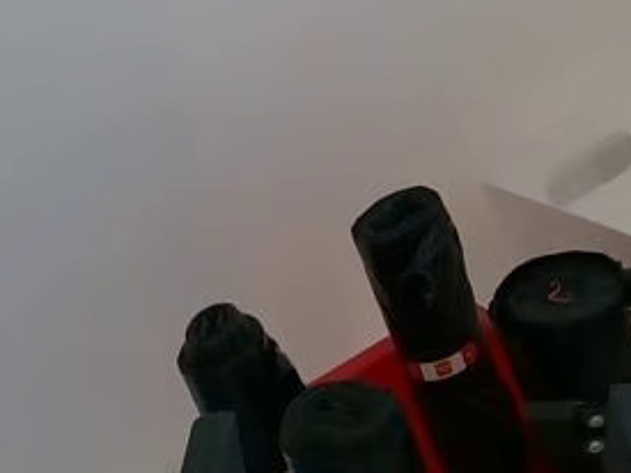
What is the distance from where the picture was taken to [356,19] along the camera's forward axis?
53.9 centimetres

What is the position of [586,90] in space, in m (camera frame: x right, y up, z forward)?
(0.192, 0.103, 0.624)

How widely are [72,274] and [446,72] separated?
0.258 meters

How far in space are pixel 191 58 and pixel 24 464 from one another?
0.245 m

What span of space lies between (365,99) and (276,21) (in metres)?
0.077

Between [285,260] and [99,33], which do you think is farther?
[285,260]

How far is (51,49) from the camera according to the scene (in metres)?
0.474

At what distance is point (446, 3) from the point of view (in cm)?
55.9

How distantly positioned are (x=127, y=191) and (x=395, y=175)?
0.171m

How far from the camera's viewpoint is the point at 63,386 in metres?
0.531

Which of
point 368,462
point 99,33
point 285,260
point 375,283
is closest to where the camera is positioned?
point 368,462

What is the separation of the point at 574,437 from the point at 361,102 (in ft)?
1.029

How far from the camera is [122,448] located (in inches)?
21.99

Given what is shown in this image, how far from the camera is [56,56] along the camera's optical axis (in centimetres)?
47.6

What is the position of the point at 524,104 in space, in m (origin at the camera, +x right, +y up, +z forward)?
(0.143, 0.090, 0.607)

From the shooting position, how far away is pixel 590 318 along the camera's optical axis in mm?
301

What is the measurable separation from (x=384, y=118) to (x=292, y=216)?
3.32 inches

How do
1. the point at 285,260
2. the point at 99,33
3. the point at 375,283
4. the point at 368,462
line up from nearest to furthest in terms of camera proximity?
the point at 368,462 → the point at 375,283 → the point at 99,33 → the point at 285,260

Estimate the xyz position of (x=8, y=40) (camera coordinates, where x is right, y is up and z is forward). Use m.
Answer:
(-0.156, 0.100, 0.464)

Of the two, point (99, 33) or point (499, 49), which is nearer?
point (99, 33)

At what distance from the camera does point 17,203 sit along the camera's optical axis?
1.609 ft

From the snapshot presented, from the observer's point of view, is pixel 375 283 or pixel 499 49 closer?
pixel 375 283

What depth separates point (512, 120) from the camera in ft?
1.988
